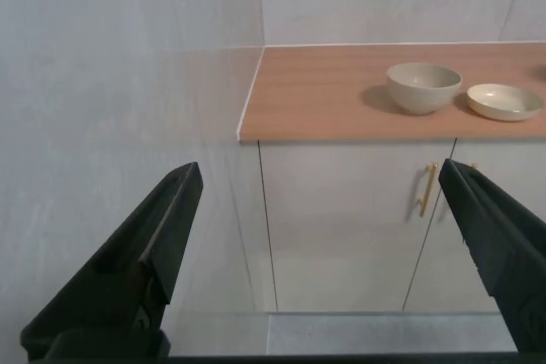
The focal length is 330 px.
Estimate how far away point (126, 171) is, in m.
0.243
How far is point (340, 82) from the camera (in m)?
0.796
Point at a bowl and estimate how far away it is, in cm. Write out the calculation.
Pixel: (433, 92)
Edge pixels: (387, 88), (457, 88)
Size in pixels = 457 - 387 = 70 px
Actual size ~ 12.5 cm
Distance = focal length * actual size / size in pixels = 330 * 12.5 / 70 = 58.9 cm
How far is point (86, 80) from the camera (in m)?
0.198
